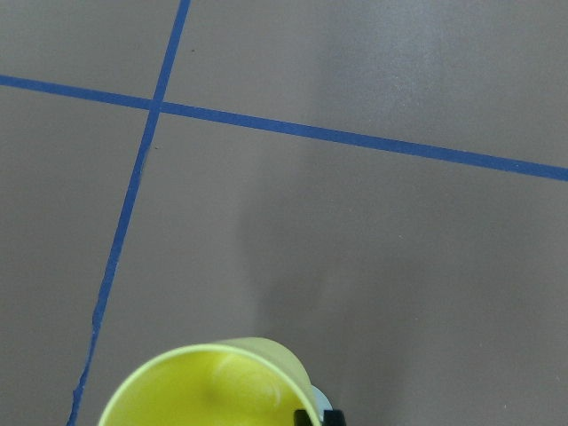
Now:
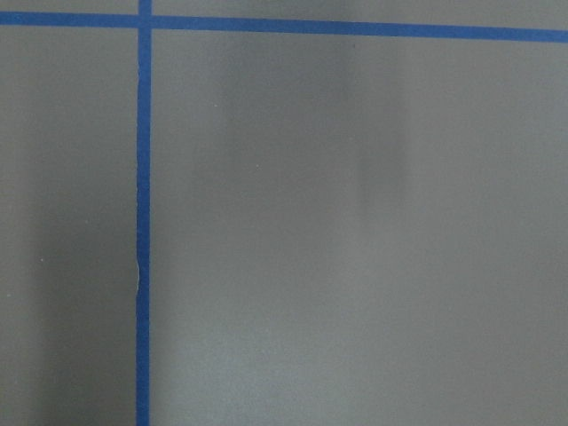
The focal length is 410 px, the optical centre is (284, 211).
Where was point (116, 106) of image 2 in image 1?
out of view
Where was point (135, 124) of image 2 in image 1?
out of view
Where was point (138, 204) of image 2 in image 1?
out of view
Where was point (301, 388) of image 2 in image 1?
out of view
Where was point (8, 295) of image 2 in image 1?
out of view
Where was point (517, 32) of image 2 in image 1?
out of view
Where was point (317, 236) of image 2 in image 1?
out of view
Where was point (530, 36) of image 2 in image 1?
out of view
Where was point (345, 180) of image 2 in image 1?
out of view
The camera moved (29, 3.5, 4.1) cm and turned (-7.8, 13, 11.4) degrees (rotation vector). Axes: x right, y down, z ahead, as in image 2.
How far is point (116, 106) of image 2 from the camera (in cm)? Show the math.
Match in image 1: out of view, so can't triangulate
Depth ≈ 30.9 cm
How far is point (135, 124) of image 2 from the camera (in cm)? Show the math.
Match in image 1: out of view, so can't triangulate
Depth ≈ 31.0 cm
